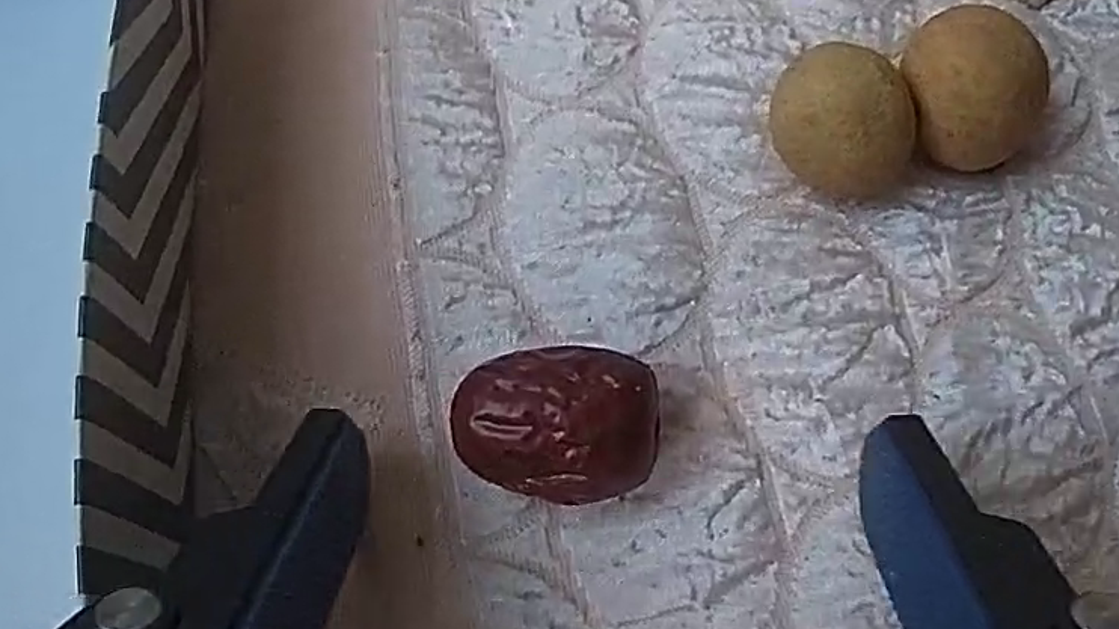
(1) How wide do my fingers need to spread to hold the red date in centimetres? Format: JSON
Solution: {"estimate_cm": 3}
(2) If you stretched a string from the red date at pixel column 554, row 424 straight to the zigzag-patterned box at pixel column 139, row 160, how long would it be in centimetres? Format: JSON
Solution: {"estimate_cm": 7}
